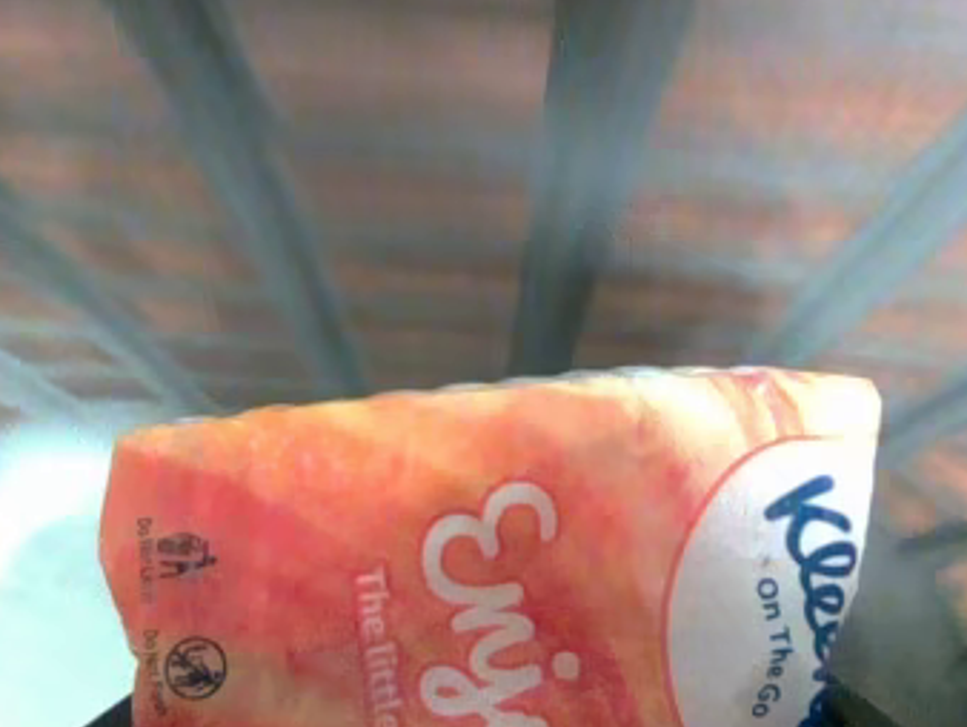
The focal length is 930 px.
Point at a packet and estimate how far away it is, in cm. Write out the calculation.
Pixel: (482, 591)
Edge pixels: (127, 636), (833, 636)
Span in the image = 833 - 127 = 706 px
Actual span ≈ 6.1 cm
Distance = focal length * actual span / span in the image = 930 * 6.1 / 706 = 8.0 cm
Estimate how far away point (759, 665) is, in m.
0.081
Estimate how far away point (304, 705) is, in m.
0.077
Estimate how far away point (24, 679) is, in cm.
20.6
